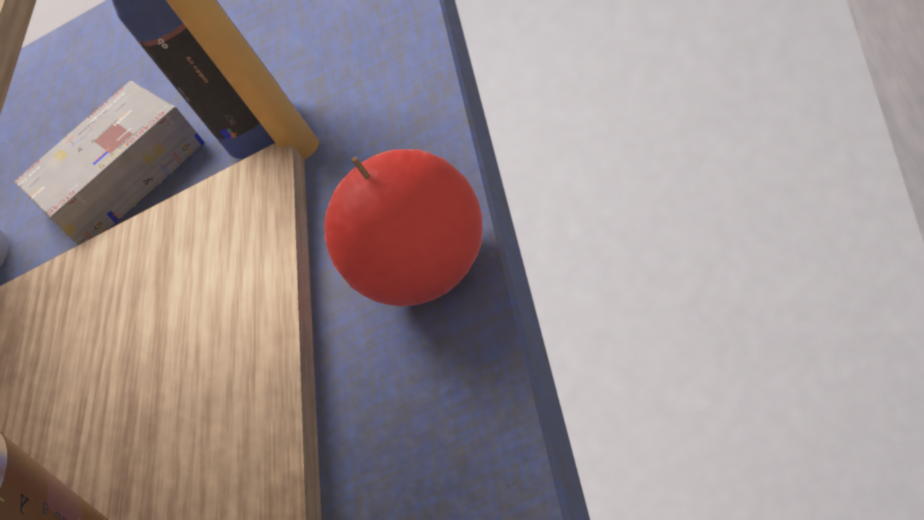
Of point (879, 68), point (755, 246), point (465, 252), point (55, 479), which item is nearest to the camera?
point (55, 479)

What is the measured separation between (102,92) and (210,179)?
0.216 m

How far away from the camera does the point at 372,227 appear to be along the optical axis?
1.467 ft

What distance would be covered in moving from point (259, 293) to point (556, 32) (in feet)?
6.118

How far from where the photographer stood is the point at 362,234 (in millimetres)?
449

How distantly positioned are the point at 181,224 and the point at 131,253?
0.031 m

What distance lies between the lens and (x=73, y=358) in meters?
0.562

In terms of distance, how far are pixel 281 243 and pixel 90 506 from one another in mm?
173

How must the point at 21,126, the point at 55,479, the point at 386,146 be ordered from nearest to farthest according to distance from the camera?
the point at 55,479 → the point at 386,146 → the point at 21,126

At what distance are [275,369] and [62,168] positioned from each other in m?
0.257

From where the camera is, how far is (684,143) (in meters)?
1.911

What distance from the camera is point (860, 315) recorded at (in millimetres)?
1521

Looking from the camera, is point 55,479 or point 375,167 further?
point 375,167

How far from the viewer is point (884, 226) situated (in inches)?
63.05

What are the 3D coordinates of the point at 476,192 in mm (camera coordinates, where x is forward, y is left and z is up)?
(521, -6, 30)

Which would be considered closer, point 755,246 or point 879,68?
point 879,68

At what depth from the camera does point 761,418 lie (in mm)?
1486

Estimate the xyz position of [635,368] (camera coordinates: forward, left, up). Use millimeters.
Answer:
(1638, -242, -152)

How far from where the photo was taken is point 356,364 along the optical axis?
0.480 meters

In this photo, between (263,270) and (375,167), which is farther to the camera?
(263,270)

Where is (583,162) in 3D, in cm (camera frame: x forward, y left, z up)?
(199.9, -20.7, 16.5)

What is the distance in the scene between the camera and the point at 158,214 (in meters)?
0.618

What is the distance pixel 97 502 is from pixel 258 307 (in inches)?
4.15
